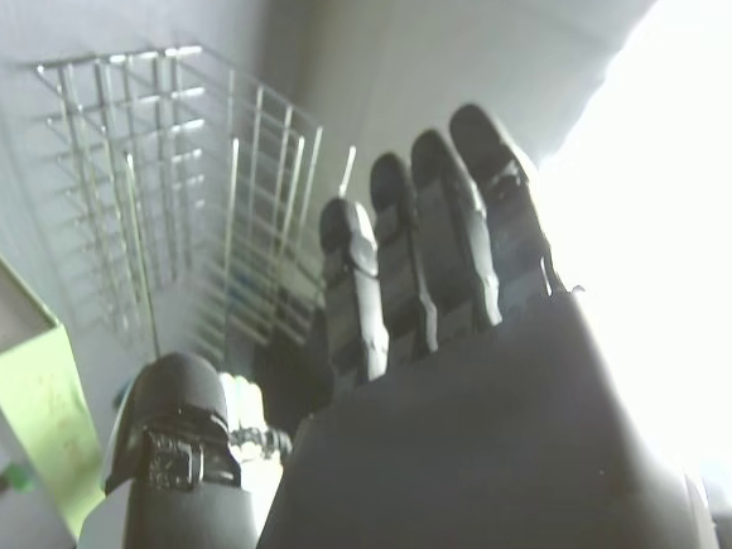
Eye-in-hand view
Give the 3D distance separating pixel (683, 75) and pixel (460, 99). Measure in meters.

~0.179 m

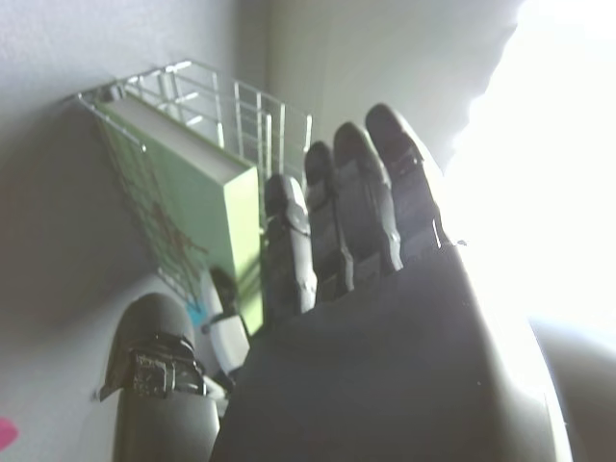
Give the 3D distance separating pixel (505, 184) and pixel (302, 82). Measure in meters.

~0.295 m

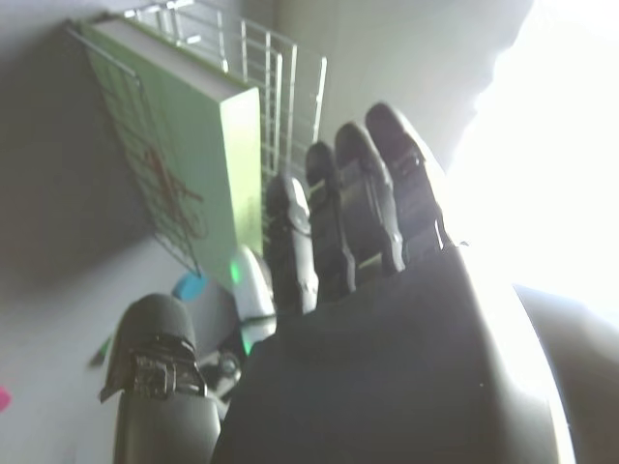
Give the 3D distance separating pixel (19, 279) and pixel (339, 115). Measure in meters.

~0.396 m

